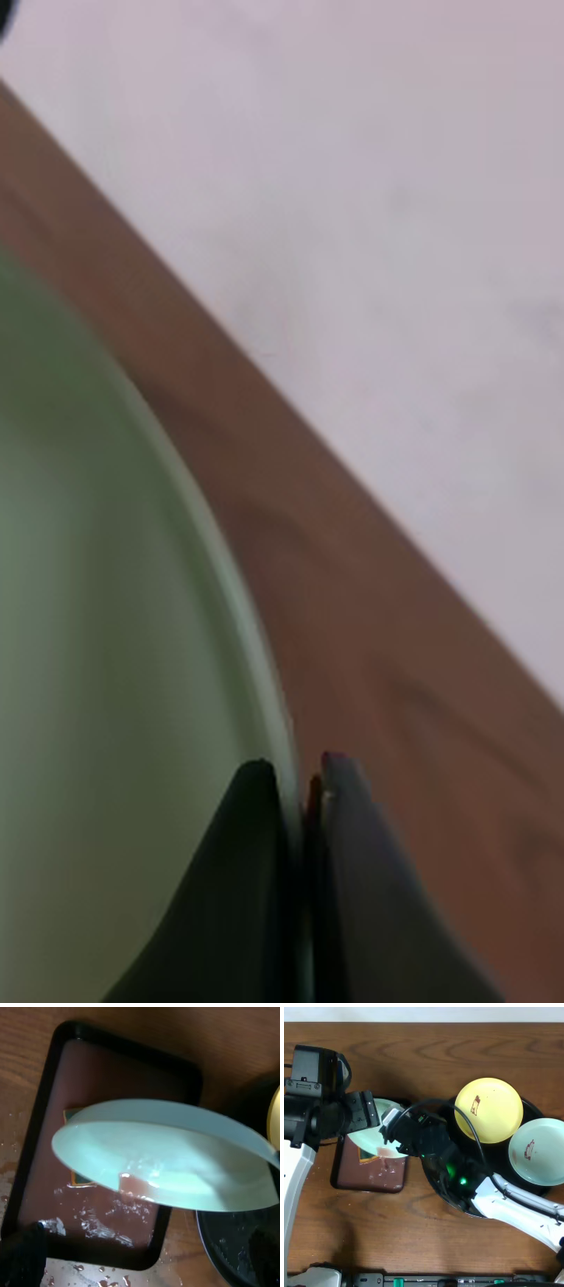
| Vertical end effector aim correction toward the wet black tray at <232, 1239> (wrist cam) | down |
| gripper lateral delta to the basin at <123, 1085> (millimetres; positive means left) | 33 |
| end effector to the wet black tray at <232, 1239> axial (millimetres) | 207 |
| forward distance from fingertips along the gripper's axis to the basin at <123, 1085> (millimetres) | 267 |
| the wet black tray at <232, 1239> horizontal side vs hand | right |
